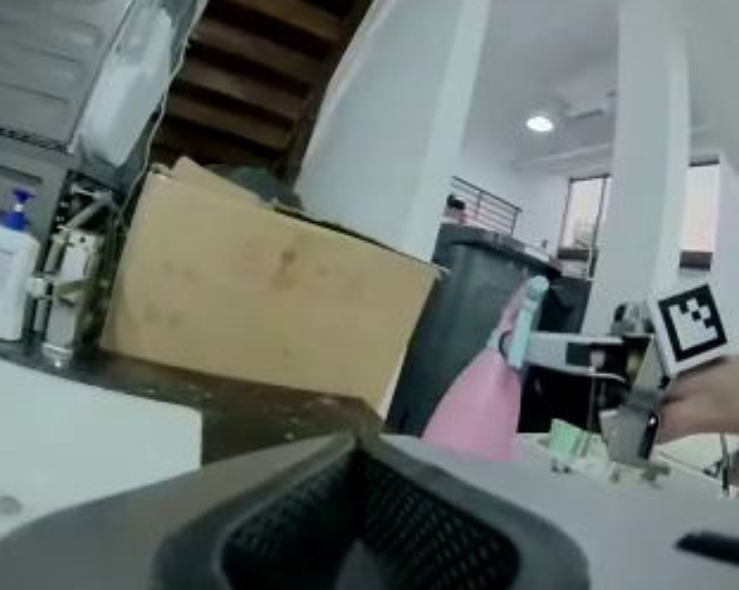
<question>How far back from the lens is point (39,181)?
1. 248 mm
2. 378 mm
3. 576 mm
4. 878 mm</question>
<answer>3. 576 mm</answer>
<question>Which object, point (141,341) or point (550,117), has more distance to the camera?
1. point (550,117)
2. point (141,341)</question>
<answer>1. point (550,117)</answer>
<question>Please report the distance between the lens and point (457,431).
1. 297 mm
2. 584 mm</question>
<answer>1. 297 mm</answer>
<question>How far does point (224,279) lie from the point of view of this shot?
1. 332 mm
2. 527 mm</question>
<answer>2. 527 mm</answer>
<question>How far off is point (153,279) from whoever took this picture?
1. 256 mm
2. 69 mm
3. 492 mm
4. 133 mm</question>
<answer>3. 492 mm</answer>
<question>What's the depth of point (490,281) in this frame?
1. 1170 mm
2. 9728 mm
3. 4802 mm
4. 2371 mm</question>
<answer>1. 1170 mm</answer>
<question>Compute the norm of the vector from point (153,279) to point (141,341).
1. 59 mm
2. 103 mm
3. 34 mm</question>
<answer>2. 103 mm</answer>
